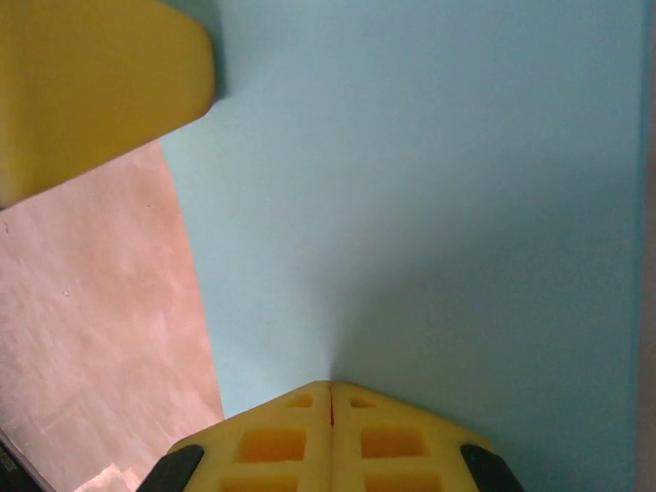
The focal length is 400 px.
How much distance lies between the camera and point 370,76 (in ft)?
0.213

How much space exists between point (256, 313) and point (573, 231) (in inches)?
2.76

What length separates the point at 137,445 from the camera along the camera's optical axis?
17.0 centimetres

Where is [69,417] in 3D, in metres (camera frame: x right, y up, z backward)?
(-0.141, -0.091, -0.217)

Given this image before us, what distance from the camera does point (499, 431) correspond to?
69 mm

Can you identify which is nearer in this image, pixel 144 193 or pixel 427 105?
pixel 427 105

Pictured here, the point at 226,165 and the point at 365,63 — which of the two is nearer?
the point at 365,63

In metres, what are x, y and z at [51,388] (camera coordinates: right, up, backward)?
(-0.154, -0.077, -0.222)

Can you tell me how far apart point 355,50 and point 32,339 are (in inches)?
9.47

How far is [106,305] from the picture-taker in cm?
15.2

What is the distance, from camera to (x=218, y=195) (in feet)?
0.313

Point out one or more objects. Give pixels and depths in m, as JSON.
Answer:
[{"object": "flat paper", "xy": [431, 205], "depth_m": 0.066}]

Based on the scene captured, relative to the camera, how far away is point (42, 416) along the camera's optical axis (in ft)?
0.816

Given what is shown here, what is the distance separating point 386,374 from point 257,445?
0.028m

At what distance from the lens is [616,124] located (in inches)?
1.94

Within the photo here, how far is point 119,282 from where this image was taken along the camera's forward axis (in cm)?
14.1

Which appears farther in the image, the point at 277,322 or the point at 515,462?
the point at 277,322
